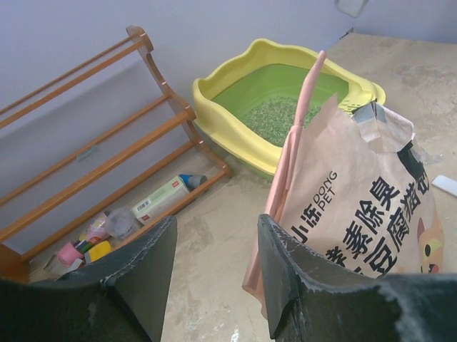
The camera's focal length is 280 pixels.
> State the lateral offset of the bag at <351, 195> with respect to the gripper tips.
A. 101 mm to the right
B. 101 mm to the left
A. 101 mm to the right
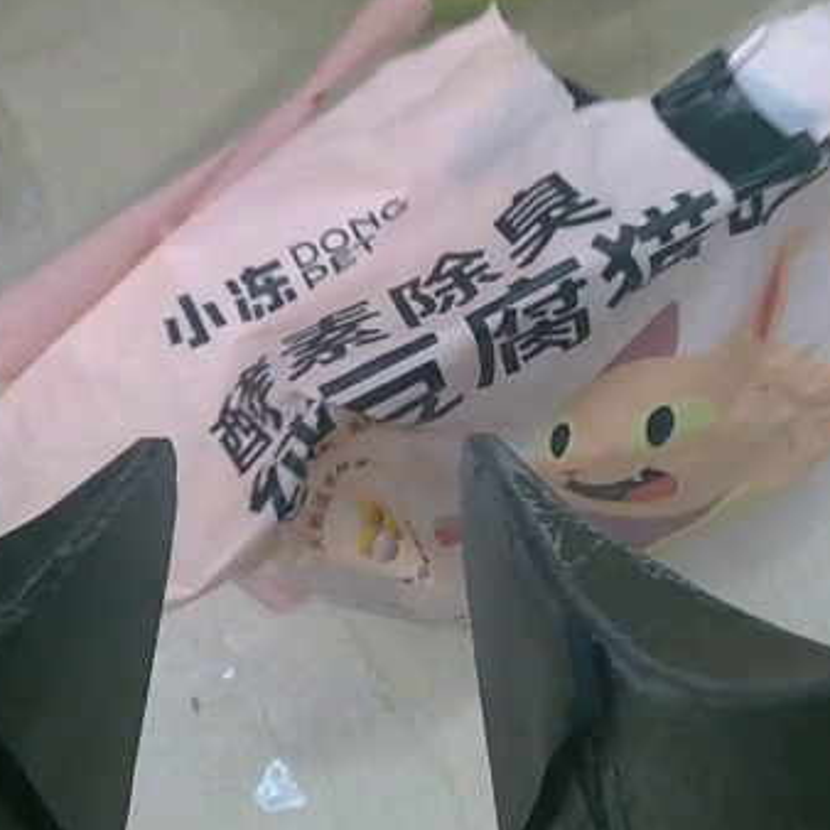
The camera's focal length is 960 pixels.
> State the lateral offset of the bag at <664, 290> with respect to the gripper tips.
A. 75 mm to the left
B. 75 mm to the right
B. 75 mm to the right
